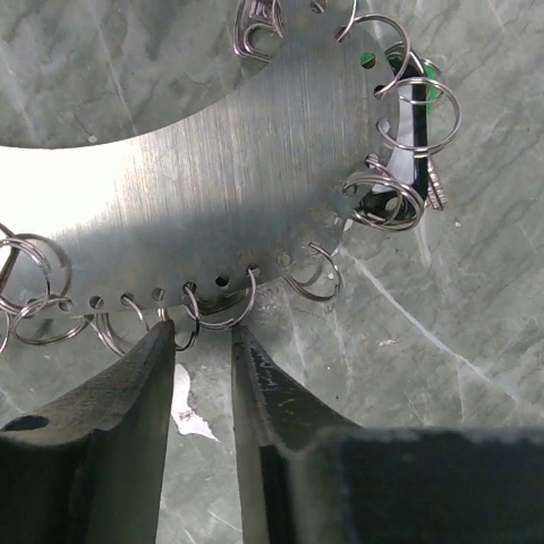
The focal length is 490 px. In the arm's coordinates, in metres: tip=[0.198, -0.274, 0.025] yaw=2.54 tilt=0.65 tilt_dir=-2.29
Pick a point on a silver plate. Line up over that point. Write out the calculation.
Silver plate: at (189, 203)
Going straight down, the gripper lands at: (201, 319)
Gap right in the picture: about -0.004 m
Gap up in the picture: about 0.039 m
Picture right, in the arm's axes = (cos(yaw), sin(yaw)) = (cos(2.54), sin(2.54)) = (-0.824, 0.566)
Picture up, in the arm's axes = (-sin(yaw), cos(yaw)) = (-0.566, -0.824)
Move = gap right * picture right + gap up * picture up = -0.004 * (-0.824, 0.566) + 0.039 * (-0.566, -0.824) = (-0.019, -0.034) m
Target = tip + move = (0.198, -0.274) + (-0.019, -0.034) = (0.179, -0.308) m
Distance to move = sqrt((-0.019)^2 + (-0.034)^2) = 0.039 m
Lined up already (within 0.02 m)? 0.039 >= 0.02, so no
